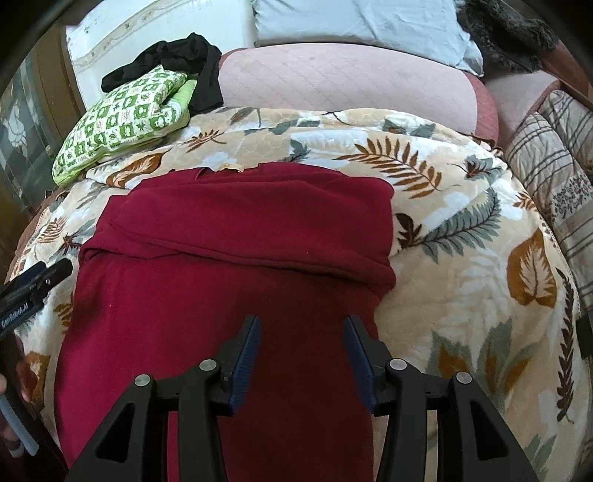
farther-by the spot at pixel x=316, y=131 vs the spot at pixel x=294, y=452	0.22 metres.
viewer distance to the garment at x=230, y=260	0.21 metres.
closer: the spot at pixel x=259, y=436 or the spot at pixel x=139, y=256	The spot at pixel x=259, y=436.
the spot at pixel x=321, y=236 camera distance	0.21 metres.
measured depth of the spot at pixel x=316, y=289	0.19 metres.
